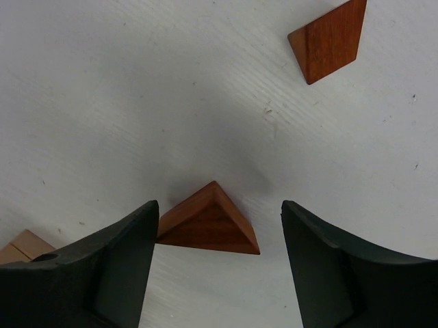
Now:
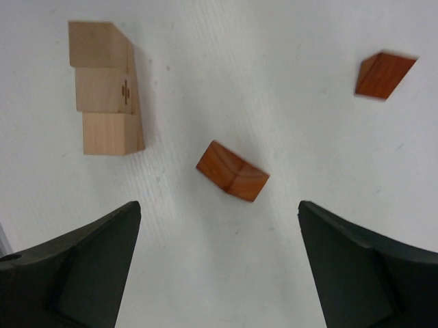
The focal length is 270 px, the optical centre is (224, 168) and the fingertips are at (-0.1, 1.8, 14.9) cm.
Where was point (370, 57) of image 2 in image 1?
[296, 31]
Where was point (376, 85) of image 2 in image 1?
[329, 57]
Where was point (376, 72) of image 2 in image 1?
[318, 44]
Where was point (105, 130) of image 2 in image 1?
out of view
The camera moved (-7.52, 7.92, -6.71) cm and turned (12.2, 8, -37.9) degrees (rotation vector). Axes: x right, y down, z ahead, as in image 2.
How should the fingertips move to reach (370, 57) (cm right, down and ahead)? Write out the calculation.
Match in image 1: (296, 31)
Lens distortion: small
Without the rotation = (296, 31) rotated by (-12.2, -8, 37.9) degrees = (300, 150)
Shift in y = 150 - 57 = 93 px
Pixels from centre = 150 - 168 = -18 px
Depth = (focal length × move down - pixels from centre × move ahead) / shift = (270 × 7.92 - (-18) × (-6.71)) / 93 = (2138.4 - 120.78) / 93 = 2017.62 / 93 = 21.7 cm
Right of the camera ≈ 11.9 cm
Down from the camera ≈ -9.1 cm
From the fingertips = (right, down, depth) - fingertips = (11.9, -9.1, 21.7) - (-0.1, 1.8, 14.9) = (12.0, -10.9, 6.8) cm
Between the fingers? no
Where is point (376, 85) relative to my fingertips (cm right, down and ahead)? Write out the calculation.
Match in image 1: (329, 57)
Lens distortion: small
Without the rotation = (329, 57) rotated by (-12.2, -8, 37.9) degrees = (311, 187)
Shift in y = 187 - 85 = 102 px
Pixels from centre = 187 - 168 = 19 px
Depth = (focal length × move down - pixels from centre × move ahead) / shift = (270 × 7.92 - 19 × (-6.71)) / 102 = (2138.4 - (-127.49)) / 102 = 2265.89 / 102 = 22.2 cm
Right of the camera ≈ 12.6 cm
Down from the camera ≈ -6.9 cm
From the fingertips = (right, down, depth) - fingertips = (12.6, -6.9, 22.2) - (-0.1, 1.8, 14.9) = (12.7, -8.7, 7.3) cm
Between the fingers? no
